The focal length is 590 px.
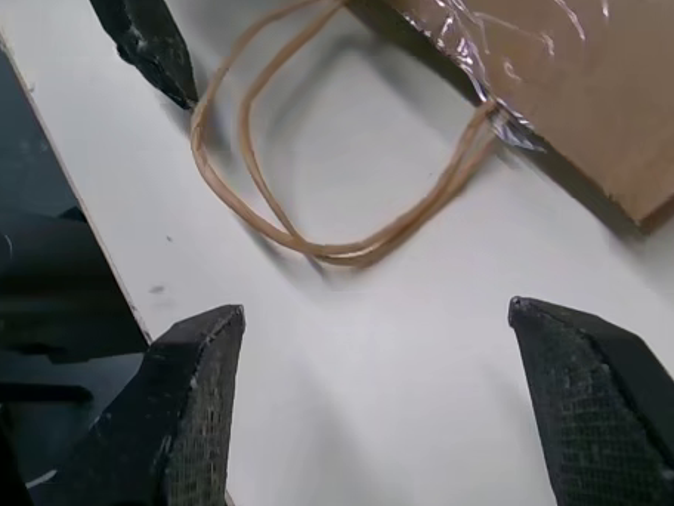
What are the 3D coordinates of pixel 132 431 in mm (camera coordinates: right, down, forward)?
(-23, 20, 63)

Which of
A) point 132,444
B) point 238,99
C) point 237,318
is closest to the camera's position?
point 132,444

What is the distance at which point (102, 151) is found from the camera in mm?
204

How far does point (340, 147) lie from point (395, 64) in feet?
0.128

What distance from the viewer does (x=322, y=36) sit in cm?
21.6

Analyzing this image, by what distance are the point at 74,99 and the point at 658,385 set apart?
0.215 metres

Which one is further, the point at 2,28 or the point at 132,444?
the point at 2,28

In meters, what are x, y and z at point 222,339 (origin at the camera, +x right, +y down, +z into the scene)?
(-0.018, 0.013, 0.088)

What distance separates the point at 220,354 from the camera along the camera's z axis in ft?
0.284

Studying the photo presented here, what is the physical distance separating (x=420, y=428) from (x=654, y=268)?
79mm

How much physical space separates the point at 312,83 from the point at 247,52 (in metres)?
0.030

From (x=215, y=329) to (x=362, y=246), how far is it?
92mm

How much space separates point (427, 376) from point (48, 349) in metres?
0.324

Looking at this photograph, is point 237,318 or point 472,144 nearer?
point 237,318

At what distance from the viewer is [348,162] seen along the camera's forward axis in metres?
0.191

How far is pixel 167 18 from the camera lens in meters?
0.183

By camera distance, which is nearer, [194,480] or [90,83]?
[194,480]

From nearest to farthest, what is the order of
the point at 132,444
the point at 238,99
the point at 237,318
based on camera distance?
the point at 132,444 < the point at 237,318 < the point at 238,99

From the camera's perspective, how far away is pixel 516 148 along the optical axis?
0.605ft

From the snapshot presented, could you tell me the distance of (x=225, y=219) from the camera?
0.186 metres

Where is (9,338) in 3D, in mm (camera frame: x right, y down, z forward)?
(-204, 53, 351)

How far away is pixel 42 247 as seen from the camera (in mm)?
364

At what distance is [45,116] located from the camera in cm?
21.6
